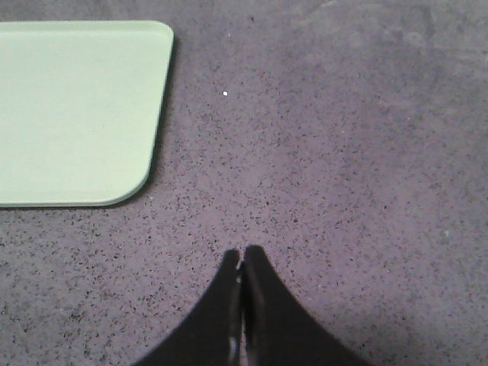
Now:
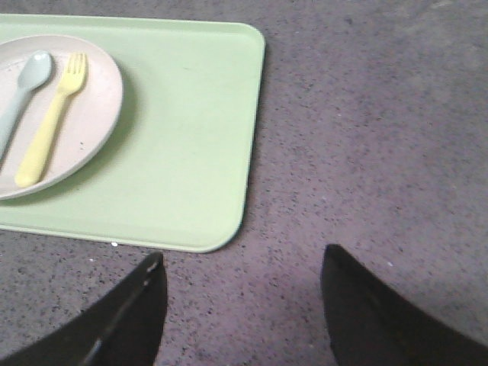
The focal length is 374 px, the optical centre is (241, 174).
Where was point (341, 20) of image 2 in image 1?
[244, 18]
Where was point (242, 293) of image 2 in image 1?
[149, 237]
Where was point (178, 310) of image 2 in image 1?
[82, 260]
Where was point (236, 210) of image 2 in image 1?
[144, 165]
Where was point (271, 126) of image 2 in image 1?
[180, 99]
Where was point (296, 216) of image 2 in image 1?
[204, 168]
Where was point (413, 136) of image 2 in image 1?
[308, 98]
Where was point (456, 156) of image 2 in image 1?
[344, 110]
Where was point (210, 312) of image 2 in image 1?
[116, 256]
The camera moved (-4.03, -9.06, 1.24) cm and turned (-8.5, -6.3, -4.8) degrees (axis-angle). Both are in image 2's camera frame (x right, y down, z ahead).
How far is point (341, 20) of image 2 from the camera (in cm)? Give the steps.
Same point in image 1: (244, 18)
Lens distortion: small
Without the rotation = (244, 18) rotated by (8.5, 6.3, 4.8) degrees = (304, -51)
Shift in y = -51 - 20 = -71 px
Pixels from centre = -51 - 174 = -225 px
Depth = (focal length * move down - pixels from centre * move ahead) / shift = (374 * (-9.06) - (-225) * 1.24) / (-71) = (-3388.44 - (-279)) / (-71) = -3109.44 / (-71) = 43.8 cm
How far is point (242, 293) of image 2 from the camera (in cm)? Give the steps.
Same point in image 1: (149, 237)
Lens distortion: small
Without the rotation = (149, 237) rotated by (8.5, 6.3, 4.8) degrees = (190, 174)
Shift in y = 174 - 293 = -119 px
Pixels from centre = 174 - 174 = 0 px
Depth = (focal length * move down - pixels from centre * move ahead) / shift = (374 * (-9.06) - 0 * 1.24) / (-119) = (-3388.44 - 0) / (-119) = -3388.44 / (-119) = 28.5 cm
